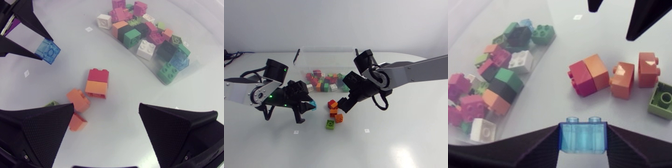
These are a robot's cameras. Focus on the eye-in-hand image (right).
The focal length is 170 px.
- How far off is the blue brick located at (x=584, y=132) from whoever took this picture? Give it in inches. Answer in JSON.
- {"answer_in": 3.9}
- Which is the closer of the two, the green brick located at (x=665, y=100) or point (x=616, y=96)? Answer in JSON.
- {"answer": "green brick located at (x=665, y=100)"}
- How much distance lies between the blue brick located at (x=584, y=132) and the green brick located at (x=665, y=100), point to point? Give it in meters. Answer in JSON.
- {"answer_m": 0.116}
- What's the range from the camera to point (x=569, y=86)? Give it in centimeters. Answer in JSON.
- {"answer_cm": 22.4}
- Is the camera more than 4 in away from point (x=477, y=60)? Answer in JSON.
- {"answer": true}
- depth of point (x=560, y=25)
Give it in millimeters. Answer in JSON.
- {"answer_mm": 309}
